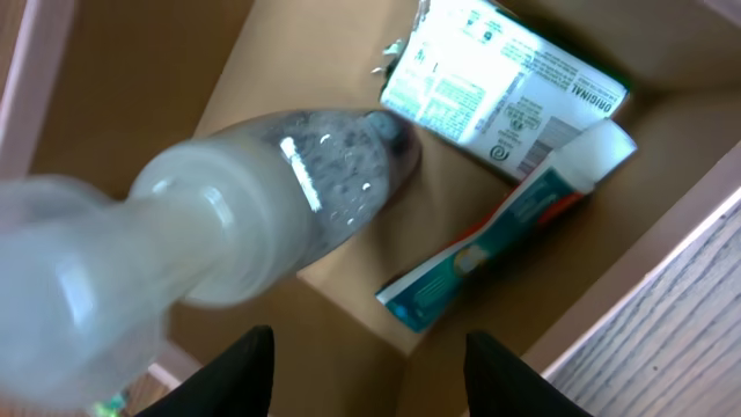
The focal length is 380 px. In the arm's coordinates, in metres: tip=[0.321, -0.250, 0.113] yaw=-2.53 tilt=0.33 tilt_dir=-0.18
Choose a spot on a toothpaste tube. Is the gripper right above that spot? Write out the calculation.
Toothpaste tube: pixel (418, 295)
Going straight down, the gripper lands at: (419, 226)
Error right in the image ≈ 0.002 m
Error up in the image ≈ -0.036 m
Image right, in the arm's axes = (cos(yaw), sin(yaw)) = (cos(-2.53), sin(-2.53)) = (-0.819, -0.574)
Image up, in the arm's axes = (-sin(yaw), cos(yaw)) = (0.574, -0.819)
Move = error right × image right + error up × image up = 0.002 × (-0.819, -0.574) + (-0.036) × (0.574, -0.819) = (-0.022, 0.028) m
Goal = tip + move = (0.321, -0.250) + (-0.022, 0.028) = (0.299, -0.222) m
Distance to move = √((-0.022)² + 0.028²) = 0.036 m
Lined up (within 0.02 m)? 0.036 ≥ 0.02, so no
